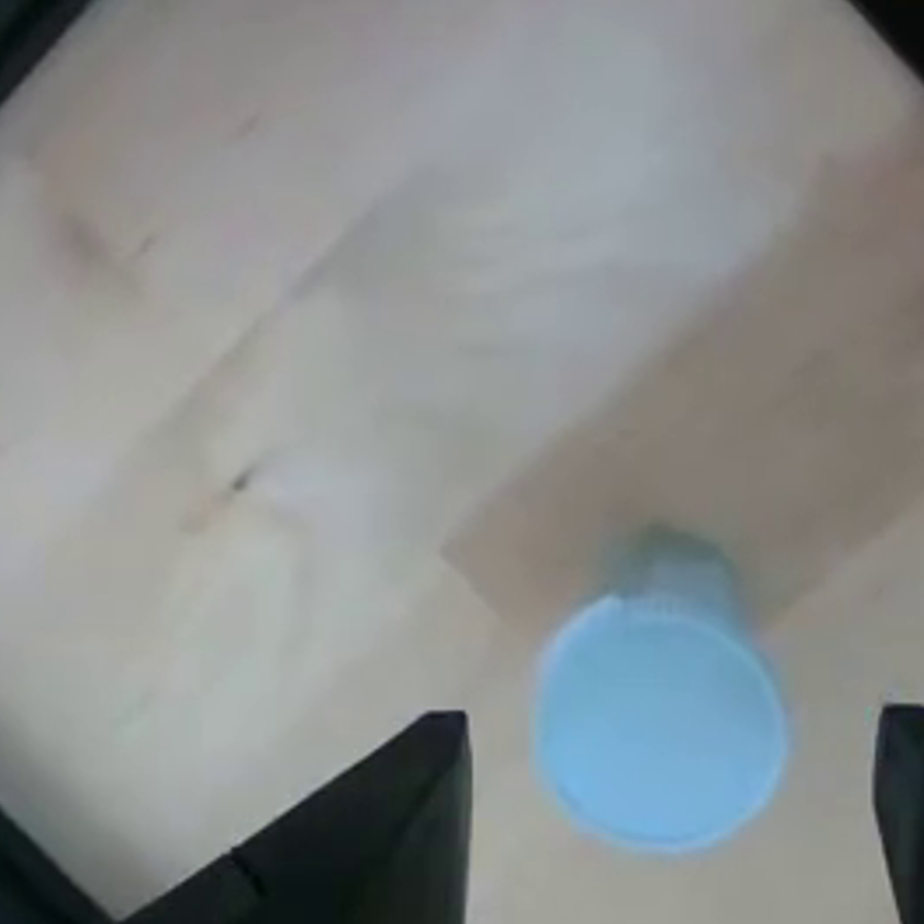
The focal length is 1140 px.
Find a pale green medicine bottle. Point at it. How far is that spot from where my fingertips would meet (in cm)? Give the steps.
Where the fingertips would meet: at (673, 762), depth ≈ 11.0 cm
Pale green medicine bottle: at (659, 729), depth ≈ 11.9 cm
Ahead = object depth − fingertip depth = 11.9 − 11.0 = 0.9 cm
Right of the fingertips ≈ 0.0 cm
Down from the fingertips ≈ -0.2 cm
Straight-line distance = √(ahead² + right² + down²) = √(0.9² + 0.0² + (-0.2)²) = 0.9 cm
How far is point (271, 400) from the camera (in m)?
0.176
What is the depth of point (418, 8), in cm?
16.5
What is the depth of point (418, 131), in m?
0.168
